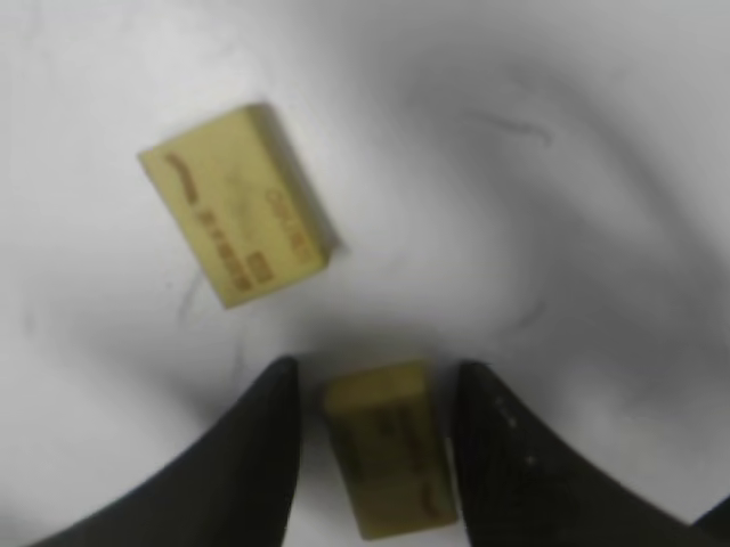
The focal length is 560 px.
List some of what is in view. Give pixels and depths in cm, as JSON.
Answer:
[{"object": "yellow eraser", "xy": [388, 456], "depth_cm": 11.4}]

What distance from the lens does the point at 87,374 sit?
4.76 inches

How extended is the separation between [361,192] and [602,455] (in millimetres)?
79

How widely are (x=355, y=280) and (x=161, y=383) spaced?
0.048 m

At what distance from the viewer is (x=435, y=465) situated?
0.376ft

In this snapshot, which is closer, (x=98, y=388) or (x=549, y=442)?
(x=549, y=442)

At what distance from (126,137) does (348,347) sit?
0.195 ft

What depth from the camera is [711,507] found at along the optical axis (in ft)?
0.421

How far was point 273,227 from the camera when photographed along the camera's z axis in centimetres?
9.8

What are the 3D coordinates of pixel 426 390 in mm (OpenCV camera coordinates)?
(12, 27, 111)

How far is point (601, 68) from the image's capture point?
10.0cm

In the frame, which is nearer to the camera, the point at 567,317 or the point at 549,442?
the point at 549,442

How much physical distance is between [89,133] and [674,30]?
0.106 m

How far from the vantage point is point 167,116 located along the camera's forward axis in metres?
0.104

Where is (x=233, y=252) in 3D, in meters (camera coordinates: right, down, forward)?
(-0.023, 0.000, 0.099)

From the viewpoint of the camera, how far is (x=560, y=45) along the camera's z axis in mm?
99

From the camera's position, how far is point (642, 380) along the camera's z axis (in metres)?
0.119
